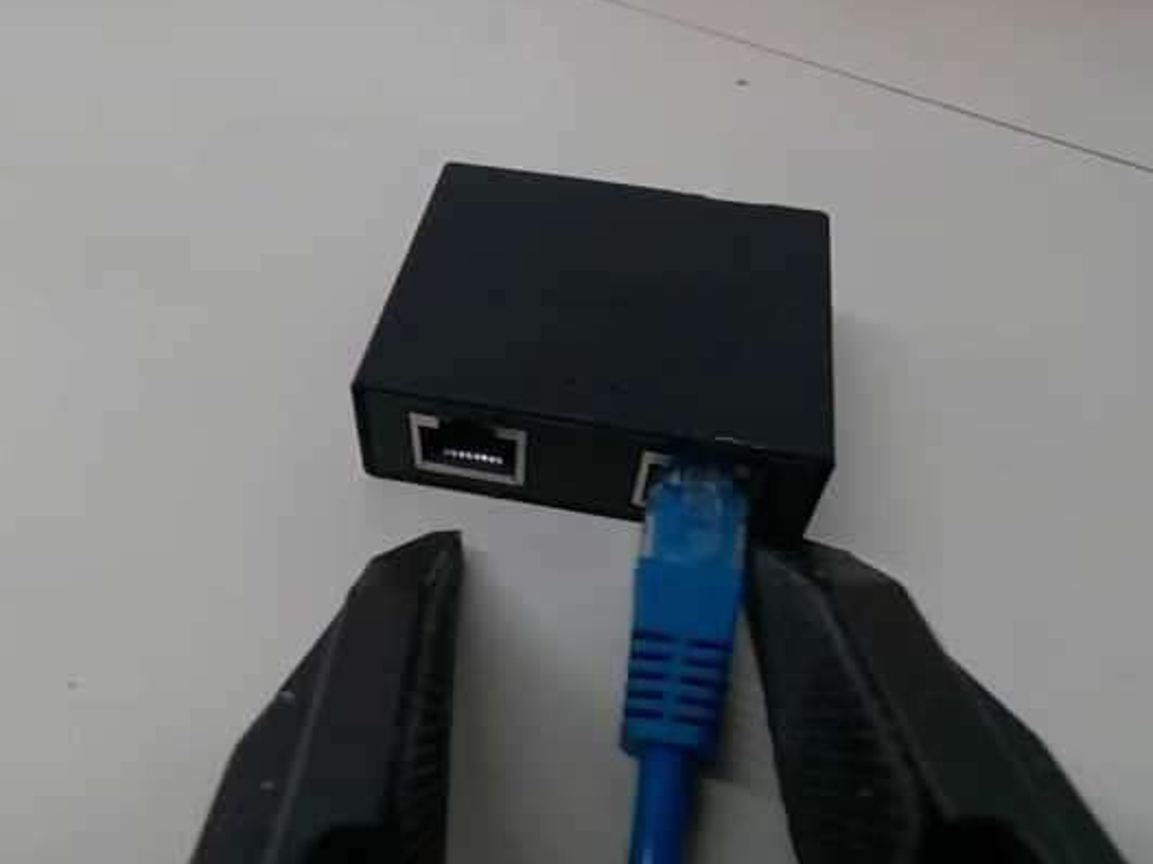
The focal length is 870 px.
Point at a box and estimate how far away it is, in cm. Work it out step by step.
Pixel: (611, 329)
Endpoints: (379, 318), (832, 380)
Size in the image = √((832 - 379)² + (380 - 318)²) = 457 px
Physical size ≈ 5.2 cm
Depth = focal length × physical size / size in the image = 870 × 5.2 / 457 = 9.9 cm
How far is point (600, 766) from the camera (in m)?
0.092
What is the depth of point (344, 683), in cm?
6.7
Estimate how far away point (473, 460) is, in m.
0.105
